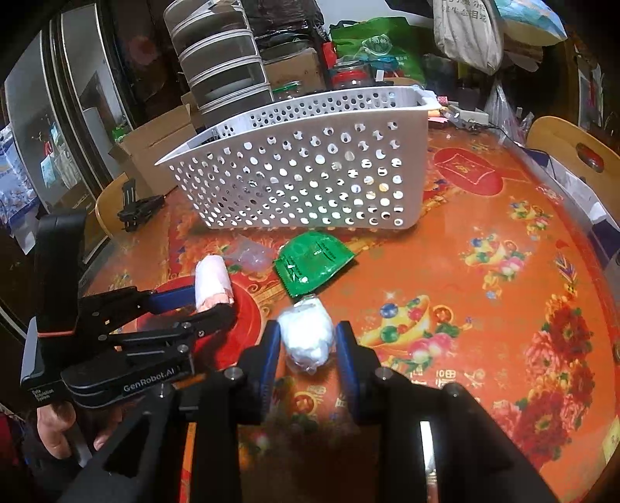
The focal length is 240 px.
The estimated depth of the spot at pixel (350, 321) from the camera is 173mm.
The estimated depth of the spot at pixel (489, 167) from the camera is 275mm.
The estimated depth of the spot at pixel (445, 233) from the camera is 208mm.
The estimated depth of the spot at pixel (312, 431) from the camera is 123mm.
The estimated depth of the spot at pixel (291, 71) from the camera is 749mm.
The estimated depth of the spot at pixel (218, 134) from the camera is 315mm.
